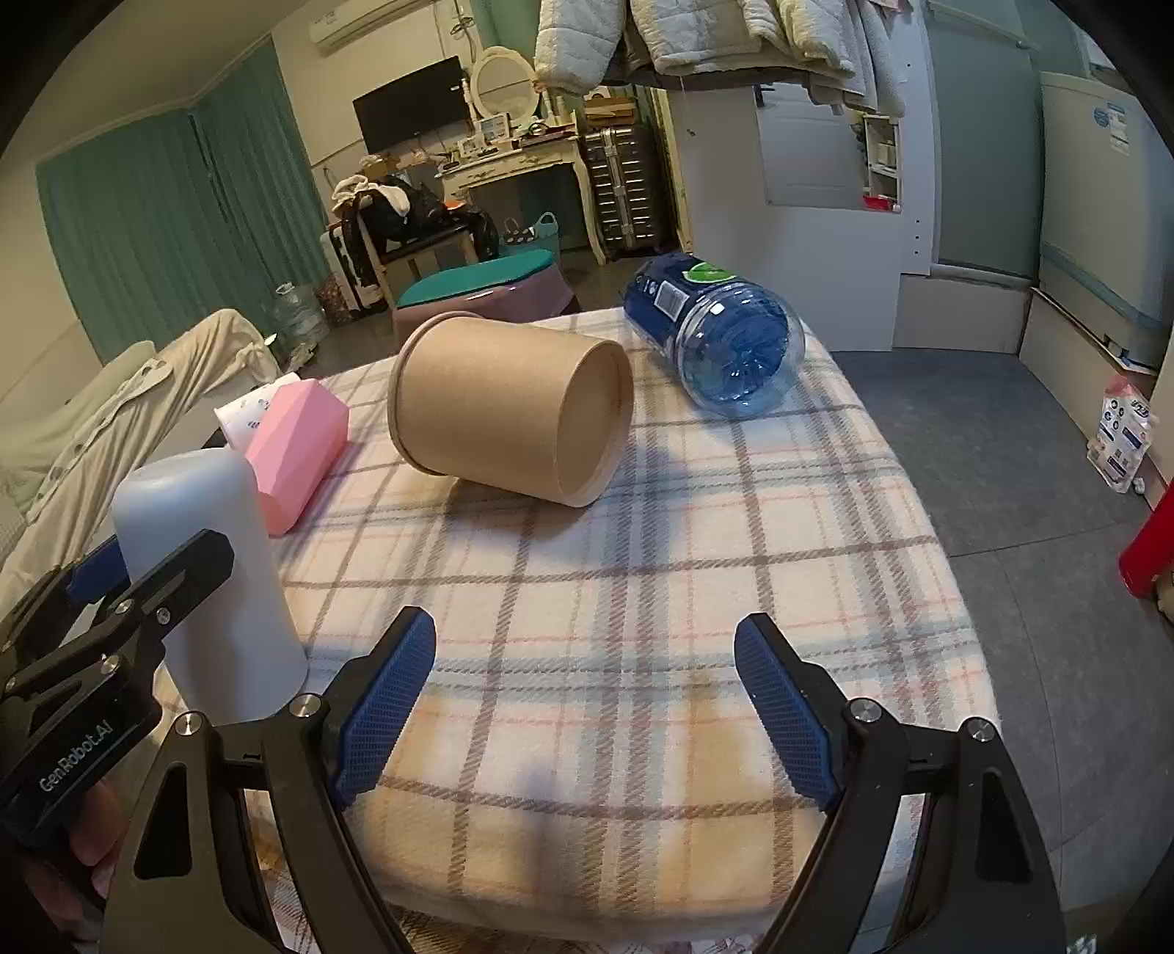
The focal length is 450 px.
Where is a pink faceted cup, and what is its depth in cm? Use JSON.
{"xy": [293, 448], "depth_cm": 24.1}
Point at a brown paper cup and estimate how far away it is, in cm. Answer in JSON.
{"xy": [513, 412], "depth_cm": 16.8}
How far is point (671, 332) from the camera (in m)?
0.221
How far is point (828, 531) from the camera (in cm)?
16.8
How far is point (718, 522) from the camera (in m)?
0.184
